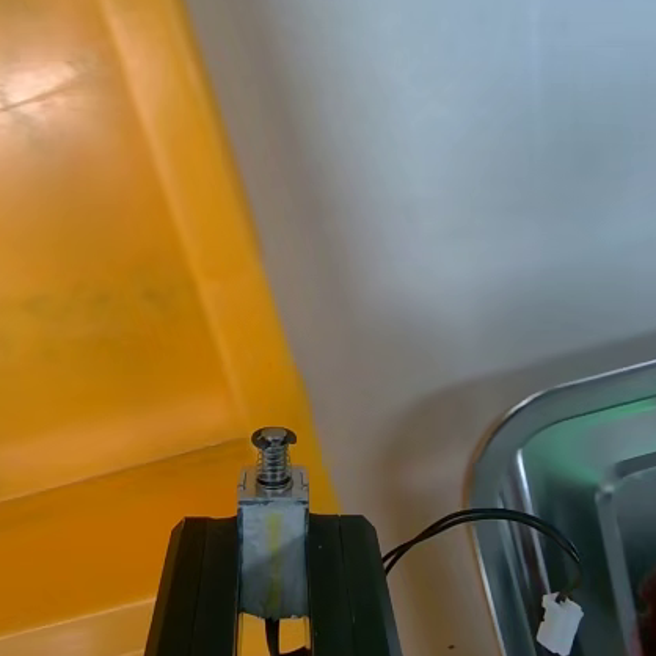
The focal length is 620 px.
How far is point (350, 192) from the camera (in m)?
0.207
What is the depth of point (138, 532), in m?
0.189
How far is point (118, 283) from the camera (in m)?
0.211
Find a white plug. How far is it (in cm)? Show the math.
Pixel: (559, 626)
Opposite edges: (547, 649), (566, 599)
Size in pixels = sqrt((566 - 547)^2 + (649 - 599)^2) = 53 px
Physical size: about 1.9 cm
Depth = focal length * physical size / size in pixels = 620 * 1.9 / 53 = 22.2 cm
